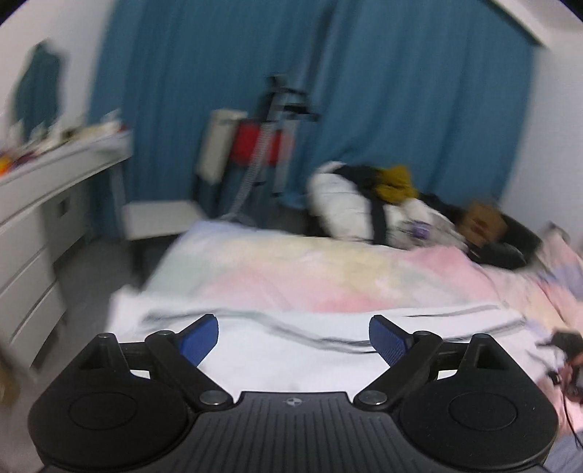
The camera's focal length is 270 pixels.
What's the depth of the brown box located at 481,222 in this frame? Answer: The camera is 1.62m from the brown box located at 481,222.
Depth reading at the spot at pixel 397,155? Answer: I'd say 1.70m.
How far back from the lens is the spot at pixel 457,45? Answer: The spot at pixel 457,45 sits about 1.26m away.
